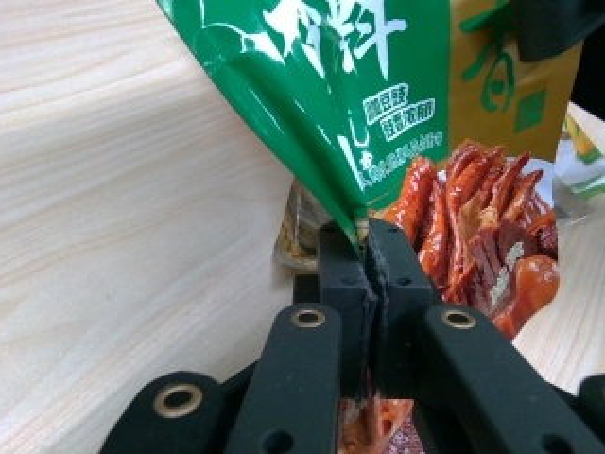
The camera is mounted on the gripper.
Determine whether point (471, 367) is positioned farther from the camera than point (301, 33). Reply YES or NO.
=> NO
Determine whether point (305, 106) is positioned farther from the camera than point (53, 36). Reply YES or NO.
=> NO
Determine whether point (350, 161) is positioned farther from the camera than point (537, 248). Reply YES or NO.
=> NO
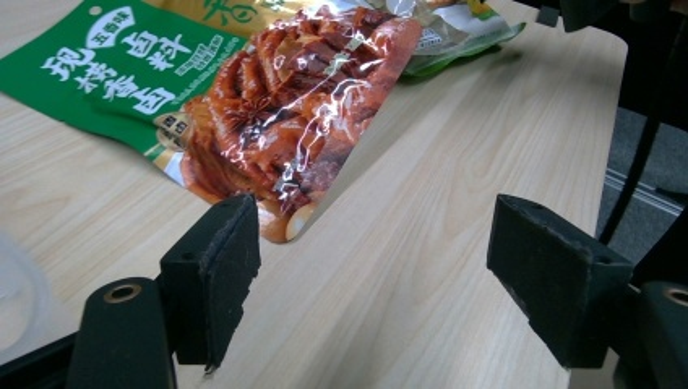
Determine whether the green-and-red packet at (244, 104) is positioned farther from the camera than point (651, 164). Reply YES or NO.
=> NO
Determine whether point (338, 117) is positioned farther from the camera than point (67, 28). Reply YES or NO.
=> NO
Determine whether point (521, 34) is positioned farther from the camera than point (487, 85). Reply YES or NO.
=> YES
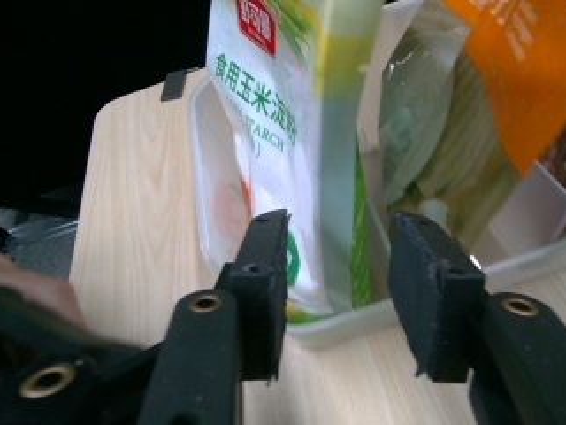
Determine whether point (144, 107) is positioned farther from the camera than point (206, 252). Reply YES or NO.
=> YES
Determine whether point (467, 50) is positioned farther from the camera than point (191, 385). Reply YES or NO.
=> YES
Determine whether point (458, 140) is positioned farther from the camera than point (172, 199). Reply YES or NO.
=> NO
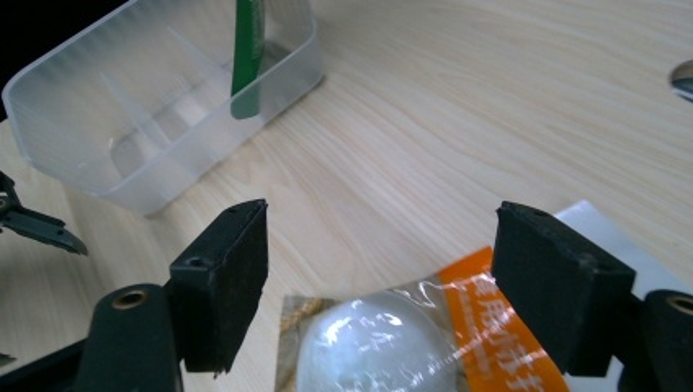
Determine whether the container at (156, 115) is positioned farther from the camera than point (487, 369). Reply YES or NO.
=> YES
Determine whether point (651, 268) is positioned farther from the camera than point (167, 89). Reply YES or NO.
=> NO
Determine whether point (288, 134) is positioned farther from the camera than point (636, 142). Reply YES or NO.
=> YES
